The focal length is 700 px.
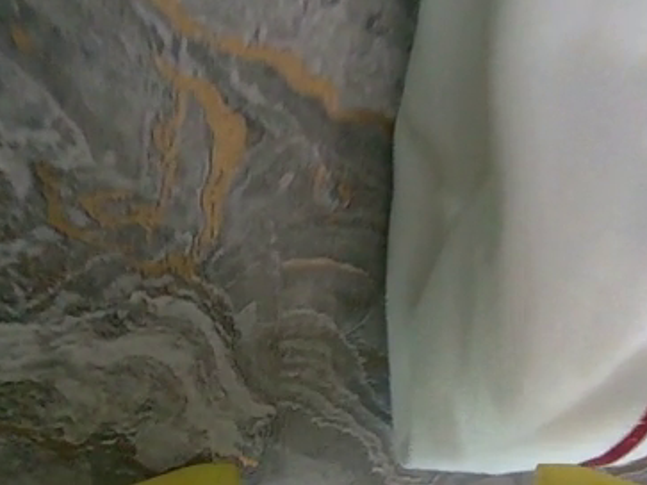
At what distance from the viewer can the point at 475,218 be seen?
0.315 ft

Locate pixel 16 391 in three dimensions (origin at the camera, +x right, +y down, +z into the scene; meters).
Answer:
(-0.034, 0.017, 0.081)

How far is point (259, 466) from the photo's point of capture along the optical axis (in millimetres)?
98

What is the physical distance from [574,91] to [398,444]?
0.056 m

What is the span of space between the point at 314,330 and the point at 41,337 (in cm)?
3.5

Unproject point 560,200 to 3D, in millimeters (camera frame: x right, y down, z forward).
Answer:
(33, -6, 95)

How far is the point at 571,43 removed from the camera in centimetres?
9.3

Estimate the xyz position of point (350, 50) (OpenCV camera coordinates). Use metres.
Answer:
(0.004, -0.026, 0.094)

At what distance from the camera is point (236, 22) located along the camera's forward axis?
86mm

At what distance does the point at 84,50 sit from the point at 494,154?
0.053 metres

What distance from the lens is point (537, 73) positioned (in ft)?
0.304

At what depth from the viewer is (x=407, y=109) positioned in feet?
0.325

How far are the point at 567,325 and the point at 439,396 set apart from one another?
0.021 metres

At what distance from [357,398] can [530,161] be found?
4.2 cm

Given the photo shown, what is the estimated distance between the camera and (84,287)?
83 millimetres

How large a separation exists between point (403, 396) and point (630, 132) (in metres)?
0.050

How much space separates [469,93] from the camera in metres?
0.096

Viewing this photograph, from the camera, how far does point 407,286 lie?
0.101 m
